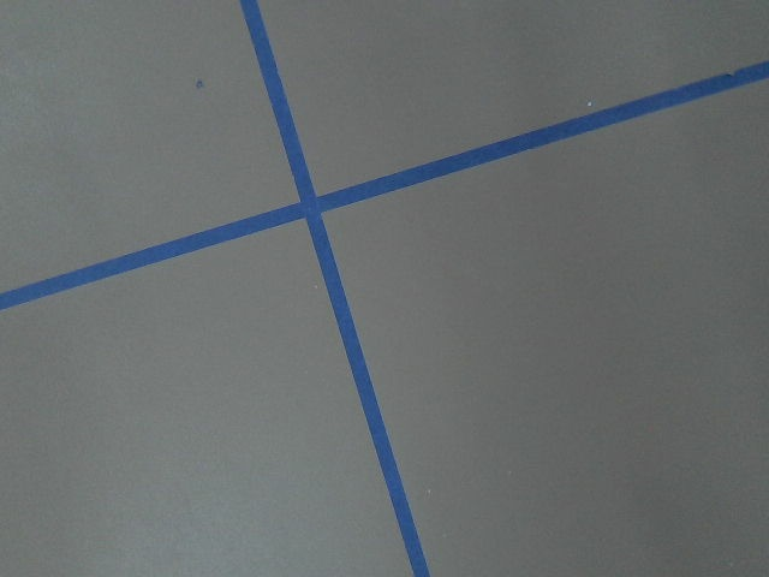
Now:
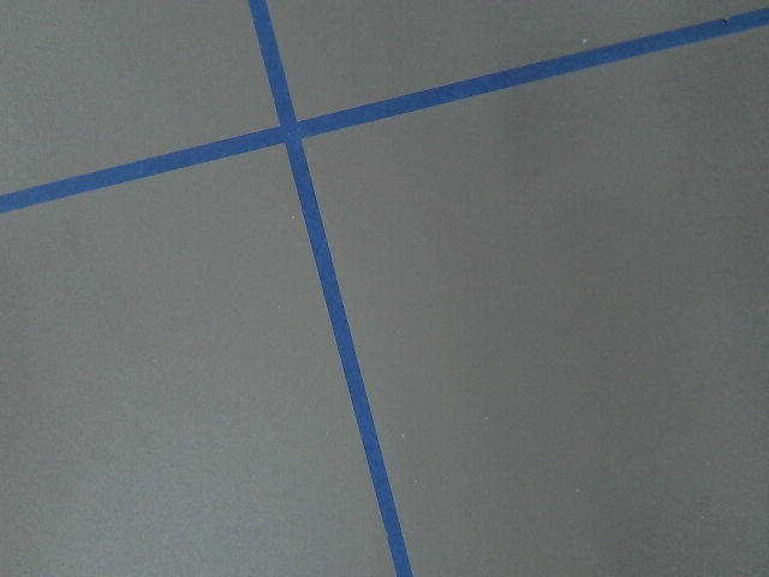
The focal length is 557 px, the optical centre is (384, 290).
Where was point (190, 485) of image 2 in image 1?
[230, 542]
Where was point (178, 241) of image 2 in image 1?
[210, 313]
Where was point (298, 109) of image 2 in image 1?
[317, 186]
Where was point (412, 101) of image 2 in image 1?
[425, 171]
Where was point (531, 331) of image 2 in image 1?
[552, 385]
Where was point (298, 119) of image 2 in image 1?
[317, 195]
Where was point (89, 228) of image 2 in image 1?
[128, 305]
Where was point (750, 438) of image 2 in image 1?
out of view
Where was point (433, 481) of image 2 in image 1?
[462, 534]
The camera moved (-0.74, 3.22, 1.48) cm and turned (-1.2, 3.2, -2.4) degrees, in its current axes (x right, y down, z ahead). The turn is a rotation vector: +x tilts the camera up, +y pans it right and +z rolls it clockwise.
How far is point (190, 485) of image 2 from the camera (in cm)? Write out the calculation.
In image 1: (230, 542)
Lens distortion: small
With the camera's turn undone = (230, 542) rotated by (1.2, -3.2, 2.4) degrees = (187, 525)
Parallax in y = 525 - 485 = 40 px
Pixels from centre = 525 - 290 = 235 px
Depth = (focal length * move down - pixels from centre * move ahead) / parallax = (557 * 3.22 - 235 * 1.48) / 40 = (1793.54 - 347.8) / 40 = 1445.74 / 40 = 36.1 cm
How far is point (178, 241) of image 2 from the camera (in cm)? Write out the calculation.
In image 1: (210, 313)
Lens distortion: small
With the camera's turn undone = (210, 313) rotated by (1.2, -3.2, 2.4) degrees = (175, 294)
Parallax in y = 294 - 241 = 53 px
Pixels from centre = 294 - 290 = 4 px
Depth = (focal length * move down - pixels from centre * move ahead) / parallax = (557 * 3.22 - 4 * 1.48) / 53 = (1793.54 - 5.92) / 53 = 1787.62 / 53 = 33.7 cm
